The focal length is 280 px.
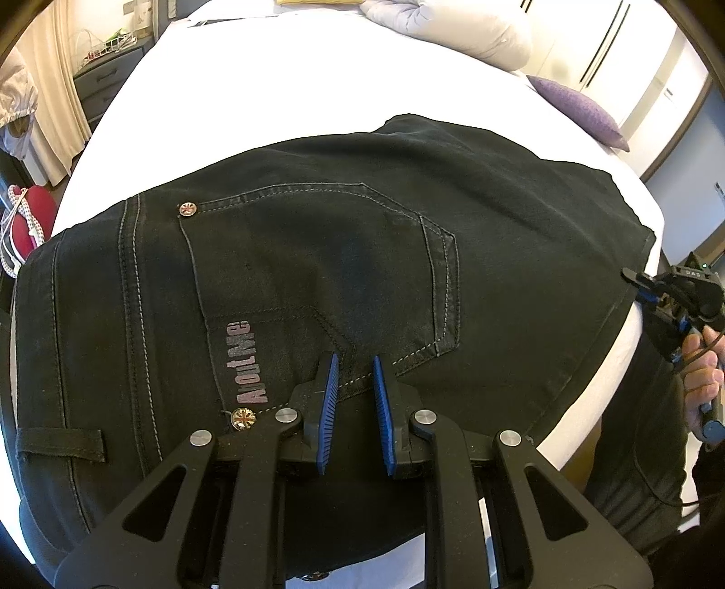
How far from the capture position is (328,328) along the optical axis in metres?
0.115

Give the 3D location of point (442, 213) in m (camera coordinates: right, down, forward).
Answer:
(0.050, -0.047, 0.153)

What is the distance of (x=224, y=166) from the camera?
141 millimetres

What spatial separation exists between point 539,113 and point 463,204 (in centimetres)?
59.6

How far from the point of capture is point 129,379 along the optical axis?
8.2 centimetres

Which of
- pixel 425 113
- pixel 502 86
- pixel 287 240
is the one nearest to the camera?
pixel 287 240

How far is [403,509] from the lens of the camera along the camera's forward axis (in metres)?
0.089

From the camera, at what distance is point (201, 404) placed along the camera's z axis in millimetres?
93

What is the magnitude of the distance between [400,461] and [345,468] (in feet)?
0.148

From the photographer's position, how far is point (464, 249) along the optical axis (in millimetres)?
144

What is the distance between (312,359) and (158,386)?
0.225 feet

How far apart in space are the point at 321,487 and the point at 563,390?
0.139 metres

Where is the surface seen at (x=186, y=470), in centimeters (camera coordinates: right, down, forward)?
(-4.3, 4.5, 5.0)

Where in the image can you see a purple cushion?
(579,108)

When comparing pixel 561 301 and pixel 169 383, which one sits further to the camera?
pixel 561 301

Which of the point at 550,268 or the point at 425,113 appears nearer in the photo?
the point at 550,268

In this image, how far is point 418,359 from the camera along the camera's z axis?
0.117m

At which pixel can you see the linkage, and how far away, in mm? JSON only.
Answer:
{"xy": [253, 483], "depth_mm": 48}

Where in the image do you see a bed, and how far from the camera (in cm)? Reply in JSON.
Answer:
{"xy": [281, 91], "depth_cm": 23.8}

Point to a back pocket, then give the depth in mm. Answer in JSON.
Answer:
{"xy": [326, 267], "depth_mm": 125}

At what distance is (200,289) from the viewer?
0.349 feet
